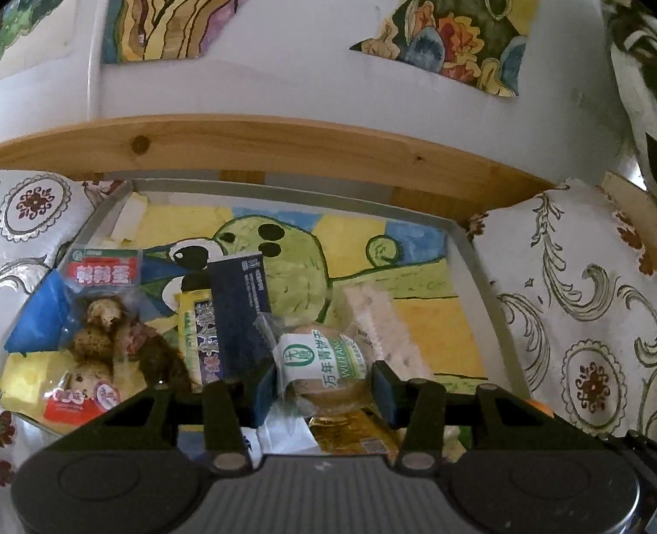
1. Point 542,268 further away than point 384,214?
nope
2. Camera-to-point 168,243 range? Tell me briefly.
Maybe 26.9 centimetres.
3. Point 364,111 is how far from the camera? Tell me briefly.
That's 34.9 centimetres.
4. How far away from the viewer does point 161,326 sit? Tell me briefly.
Depth: 20.6 centimetres.
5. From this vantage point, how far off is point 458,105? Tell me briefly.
I'd say 35.6 centimetres.
